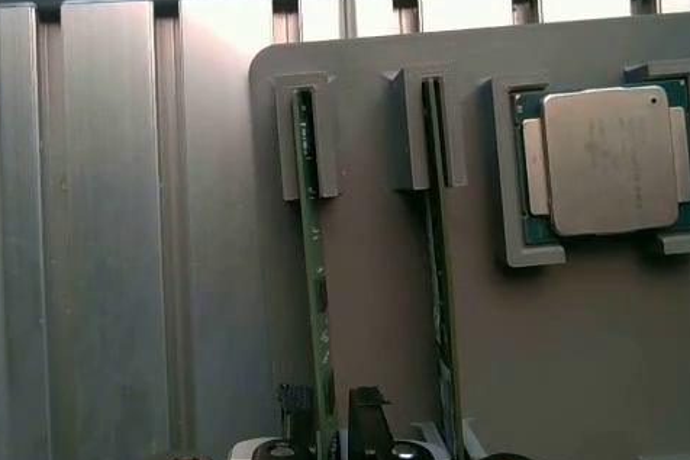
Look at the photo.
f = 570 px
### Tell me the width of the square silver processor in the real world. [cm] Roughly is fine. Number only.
4

